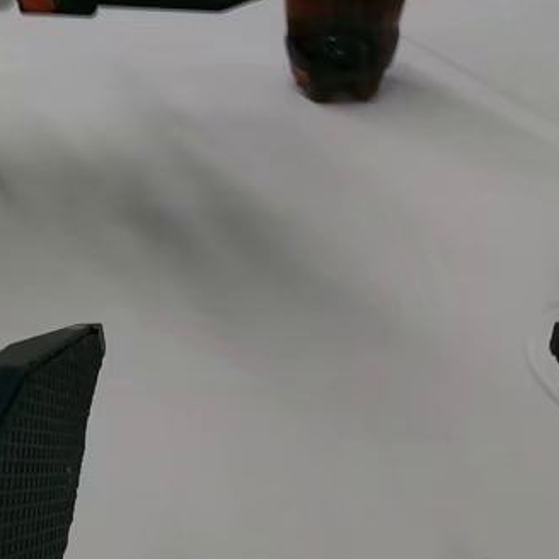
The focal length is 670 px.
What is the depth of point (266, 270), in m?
0.289
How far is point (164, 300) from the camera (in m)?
0.276
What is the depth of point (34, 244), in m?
0.303
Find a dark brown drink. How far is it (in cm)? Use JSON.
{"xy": [343, 9], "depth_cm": 35.3}
